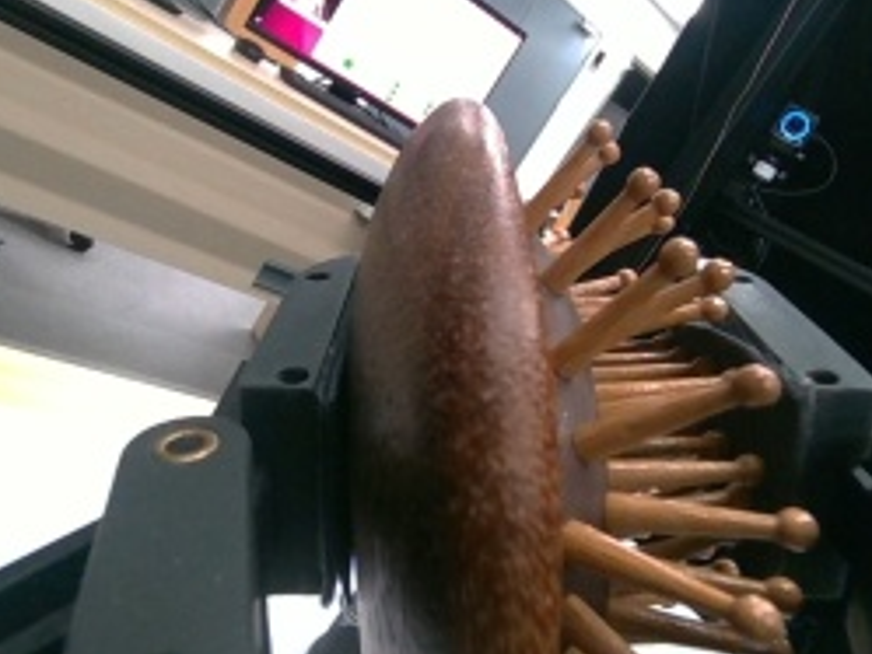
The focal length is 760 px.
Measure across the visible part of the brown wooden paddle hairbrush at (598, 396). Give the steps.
True size ≈ 4.6 cm
Edge pixels: (355, 396), (775, 396)
Size in pixels = 775 − 355 = 420 px
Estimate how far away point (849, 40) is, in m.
1.514
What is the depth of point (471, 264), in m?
0.078
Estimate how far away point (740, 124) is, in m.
1.505
